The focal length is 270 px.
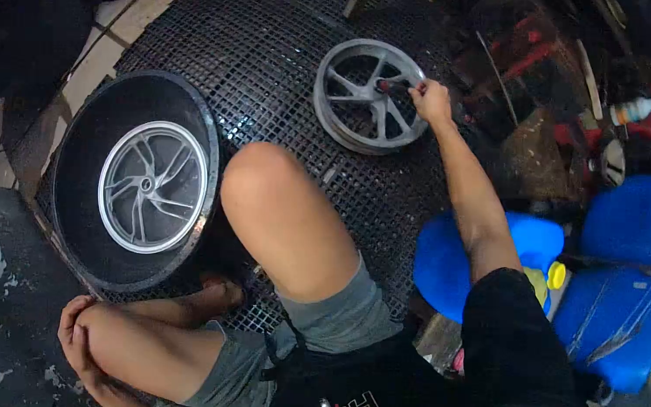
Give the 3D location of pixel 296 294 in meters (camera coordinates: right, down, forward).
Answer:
(-0.036, 0.118, 0.335)

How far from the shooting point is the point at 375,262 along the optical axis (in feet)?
2.718

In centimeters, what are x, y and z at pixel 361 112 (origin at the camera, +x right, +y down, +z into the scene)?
(11.5, -28.4, 80.8)

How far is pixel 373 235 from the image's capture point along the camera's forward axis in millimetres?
835

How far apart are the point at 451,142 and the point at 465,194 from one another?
4.65 inches

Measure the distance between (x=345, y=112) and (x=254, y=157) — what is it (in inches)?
24.23

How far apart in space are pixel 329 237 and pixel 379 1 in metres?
1.060

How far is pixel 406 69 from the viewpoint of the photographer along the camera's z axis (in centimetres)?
74.0

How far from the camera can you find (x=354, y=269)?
35.4 cm

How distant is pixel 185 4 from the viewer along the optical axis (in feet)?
2.419

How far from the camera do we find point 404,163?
0.859 meters

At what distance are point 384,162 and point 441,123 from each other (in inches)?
14.91

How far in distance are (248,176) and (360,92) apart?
1.858ft

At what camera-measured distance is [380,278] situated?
0.829 meters

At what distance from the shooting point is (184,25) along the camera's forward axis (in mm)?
738

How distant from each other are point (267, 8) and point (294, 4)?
0.341 feet

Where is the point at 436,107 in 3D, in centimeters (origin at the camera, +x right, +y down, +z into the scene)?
(22.4, -18.7, 48.0)

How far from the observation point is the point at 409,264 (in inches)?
33.09
